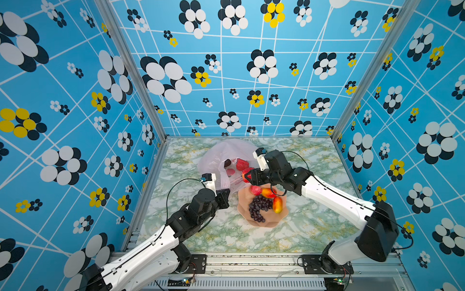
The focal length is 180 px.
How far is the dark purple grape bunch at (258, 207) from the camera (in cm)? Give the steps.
Physical size ≈ 9.3 cm
Edge pixels: (250, 203), (266, 211)
Size in the image = √((266 - 250)² + (211 - 203)²) = 18 px
Depth = focal length × physical size / size in the image = 180 × 9.3 / 18 = 93.0 cm
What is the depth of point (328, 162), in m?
1.09
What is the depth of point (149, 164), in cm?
111.0
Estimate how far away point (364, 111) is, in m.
0.98
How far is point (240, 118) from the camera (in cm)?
116.6
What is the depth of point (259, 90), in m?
1.01
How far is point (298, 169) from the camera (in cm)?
59.4
